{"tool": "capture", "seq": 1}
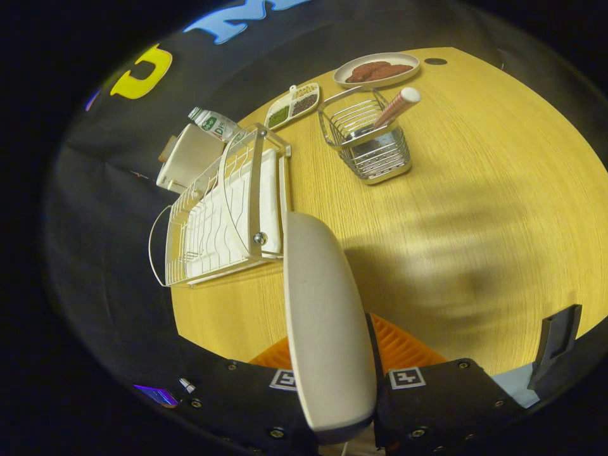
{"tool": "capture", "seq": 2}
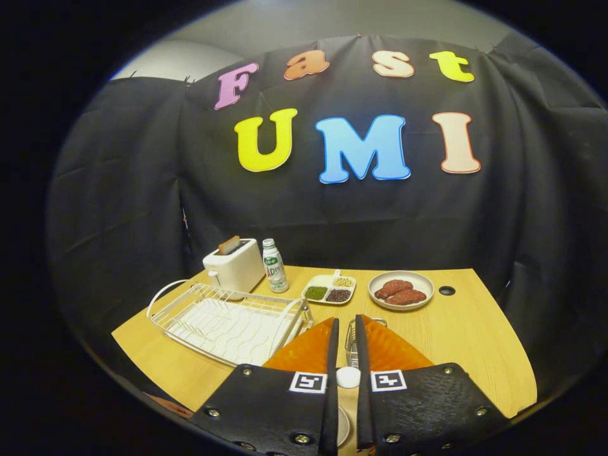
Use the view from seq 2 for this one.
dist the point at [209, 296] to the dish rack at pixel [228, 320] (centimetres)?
16.5

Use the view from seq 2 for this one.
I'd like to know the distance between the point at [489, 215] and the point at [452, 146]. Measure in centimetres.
35.3

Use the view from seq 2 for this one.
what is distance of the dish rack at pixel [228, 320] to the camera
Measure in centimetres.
50.5

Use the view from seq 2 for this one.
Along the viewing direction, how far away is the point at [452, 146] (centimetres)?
57.8

